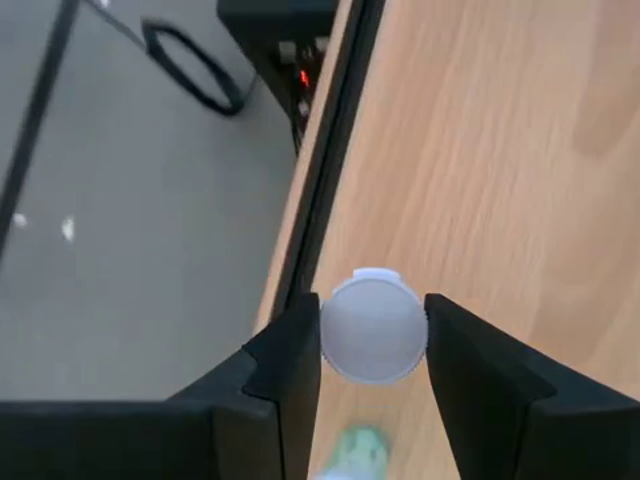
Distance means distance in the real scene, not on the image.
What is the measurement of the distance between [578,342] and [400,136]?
11.1 centimetres

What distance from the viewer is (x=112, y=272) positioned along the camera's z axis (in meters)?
1.210

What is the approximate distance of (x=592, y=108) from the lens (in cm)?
17.6

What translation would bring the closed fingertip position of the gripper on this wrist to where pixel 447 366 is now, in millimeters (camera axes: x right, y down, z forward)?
(12, 6, -21)

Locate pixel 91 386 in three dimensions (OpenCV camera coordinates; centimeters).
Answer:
(-62.0, 39.7, 118.3)

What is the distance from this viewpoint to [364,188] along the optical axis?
0.189 metres

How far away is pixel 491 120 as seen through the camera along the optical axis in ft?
0.601

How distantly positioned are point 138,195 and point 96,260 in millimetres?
217

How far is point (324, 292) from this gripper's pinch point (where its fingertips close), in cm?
8.0

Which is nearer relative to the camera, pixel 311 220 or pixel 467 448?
pixel 467 448

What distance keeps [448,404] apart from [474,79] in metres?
0.149

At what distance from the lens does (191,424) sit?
0.115 feet

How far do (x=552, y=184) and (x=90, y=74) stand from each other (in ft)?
4.748

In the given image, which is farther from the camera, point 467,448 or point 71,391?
point 71,391

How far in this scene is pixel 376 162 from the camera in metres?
0.190

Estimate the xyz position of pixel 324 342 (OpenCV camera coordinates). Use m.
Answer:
(0.001, 0.024, 0.103)

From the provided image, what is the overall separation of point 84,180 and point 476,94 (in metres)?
1.314

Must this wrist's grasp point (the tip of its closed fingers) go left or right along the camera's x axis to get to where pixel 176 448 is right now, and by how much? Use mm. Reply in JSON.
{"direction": "left", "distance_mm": 26}

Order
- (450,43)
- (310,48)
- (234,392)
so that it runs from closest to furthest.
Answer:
(234,392) → (450,43) → (310,48)

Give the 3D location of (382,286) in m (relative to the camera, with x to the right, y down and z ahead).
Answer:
(0.015, 0.011, 0.103)

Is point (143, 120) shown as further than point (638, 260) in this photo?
Yes

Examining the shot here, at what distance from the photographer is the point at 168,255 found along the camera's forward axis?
1.179 meters

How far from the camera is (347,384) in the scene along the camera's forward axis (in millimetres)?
181

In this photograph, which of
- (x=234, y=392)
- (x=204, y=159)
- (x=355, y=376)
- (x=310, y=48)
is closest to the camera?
(x=234, y=392)

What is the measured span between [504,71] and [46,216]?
140.0cm

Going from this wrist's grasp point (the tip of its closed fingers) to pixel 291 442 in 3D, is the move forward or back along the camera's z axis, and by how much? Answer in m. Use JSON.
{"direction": "back", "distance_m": 0.043}

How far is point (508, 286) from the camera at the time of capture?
0.174 m
